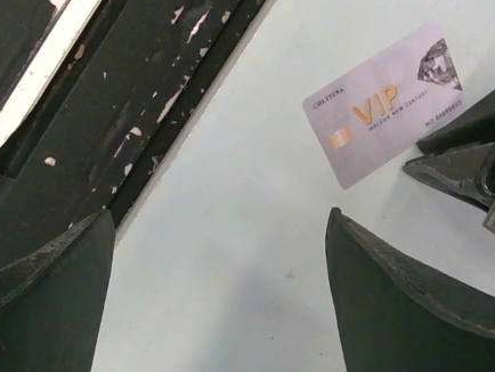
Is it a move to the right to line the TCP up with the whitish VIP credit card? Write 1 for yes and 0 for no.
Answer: 1
